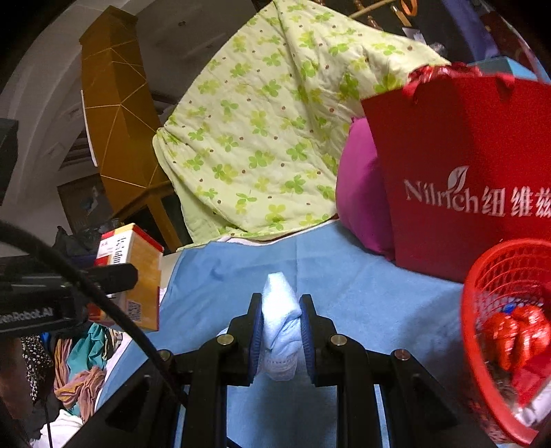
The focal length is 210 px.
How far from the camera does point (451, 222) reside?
0.743ft

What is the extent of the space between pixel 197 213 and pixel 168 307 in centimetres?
66.7

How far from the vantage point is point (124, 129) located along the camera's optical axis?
2.716 feet

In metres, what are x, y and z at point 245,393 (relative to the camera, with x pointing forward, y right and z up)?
(0.258, -0.051, -0.227)

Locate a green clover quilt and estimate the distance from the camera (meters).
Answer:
(268, 138), 0.963 meters

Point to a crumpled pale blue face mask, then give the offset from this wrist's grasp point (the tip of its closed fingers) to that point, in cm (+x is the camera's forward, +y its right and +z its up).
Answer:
[280, 323], offset (-2.7, 0.0, -0.4)

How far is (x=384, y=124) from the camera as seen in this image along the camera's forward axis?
24.8 cm

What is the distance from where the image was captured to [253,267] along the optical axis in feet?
2.134

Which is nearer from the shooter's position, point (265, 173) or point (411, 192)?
point (411, 192)

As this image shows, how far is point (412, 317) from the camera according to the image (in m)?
0.268

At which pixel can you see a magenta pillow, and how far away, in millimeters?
[358,192], 456 millimeters

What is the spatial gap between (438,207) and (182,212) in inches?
49.57

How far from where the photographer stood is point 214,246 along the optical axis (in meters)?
0.790

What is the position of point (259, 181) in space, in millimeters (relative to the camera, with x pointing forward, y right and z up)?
(1011, -95, 302)

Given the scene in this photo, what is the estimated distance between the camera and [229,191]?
39.58 inches

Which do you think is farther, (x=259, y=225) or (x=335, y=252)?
(x=259, y=225)

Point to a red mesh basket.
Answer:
[482,275]

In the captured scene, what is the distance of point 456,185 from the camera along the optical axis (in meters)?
0.192

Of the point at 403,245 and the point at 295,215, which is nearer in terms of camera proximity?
the point at 403,245

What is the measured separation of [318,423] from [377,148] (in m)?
0.399

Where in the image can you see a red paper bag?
[465,155]

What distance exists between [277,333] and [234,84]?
121.7 centimetres
